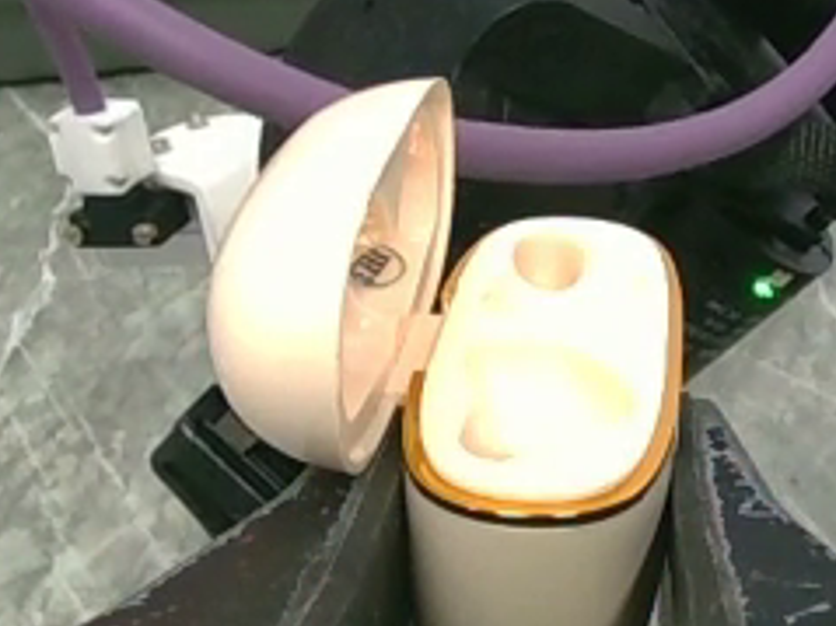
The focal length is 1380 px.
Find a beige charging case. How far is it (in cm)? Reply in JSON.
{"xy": [529, 372], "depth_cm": 12.3}
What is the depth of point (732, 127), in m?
0.213
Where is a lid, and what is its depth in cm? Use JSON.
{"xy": [334, 246], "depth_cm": 10.8}
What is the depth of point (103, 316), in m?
0.499
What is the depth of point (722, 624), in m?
0.085
